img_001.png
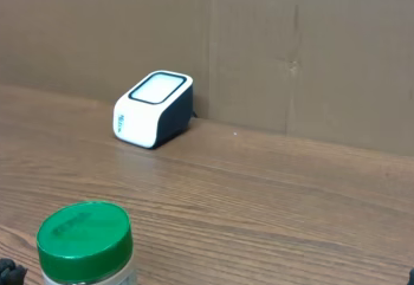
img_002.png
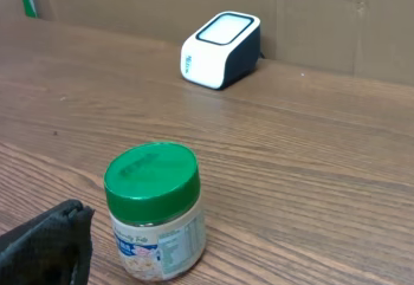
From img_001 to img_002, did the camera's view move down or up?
Down.
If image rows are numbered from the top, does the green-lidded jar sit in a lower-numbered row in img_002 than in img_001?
Yes.
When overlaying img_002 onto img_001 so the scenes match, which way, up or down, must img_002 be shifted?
Down.
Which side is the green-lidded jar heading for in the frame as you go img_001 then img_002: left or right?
Right.
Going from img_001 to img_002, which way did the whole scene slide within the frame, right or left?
Right.
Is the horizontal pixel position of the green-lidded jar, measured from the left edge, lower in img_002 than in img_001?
No.
